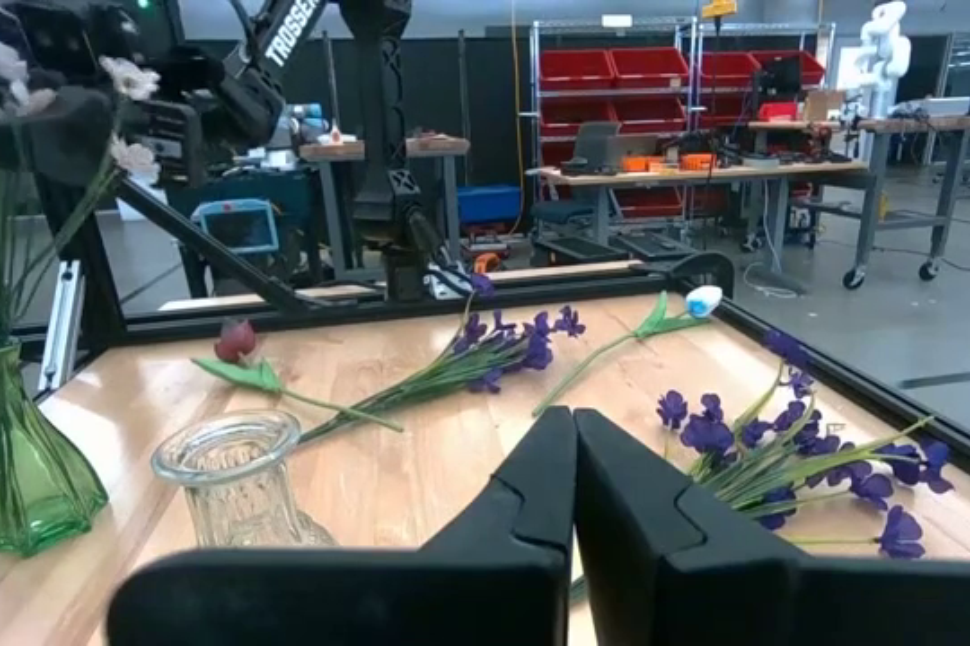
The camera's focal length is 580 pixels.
**Question:** The purple flower at (900, 537) would fall on which page of a book spread, right or left, if the image is printed mirrored? Return JSON.
**Answer:** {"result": "left"}

**Question:** From the camera's view, if a tape measure were pulled out from the gripper to reach the green vase, which way would it extend, left or right? Return JSON.
**Answer:** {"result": "left"}

**Question:** To widen the gap between the green vase and the purple flower at (900, 537) by nudging only the purple flower at (900, 537), which side of the purple flower at (900, 537) do you touch, right or left, in the camera's view? Return JSON.
**Answer:** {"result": "left"}

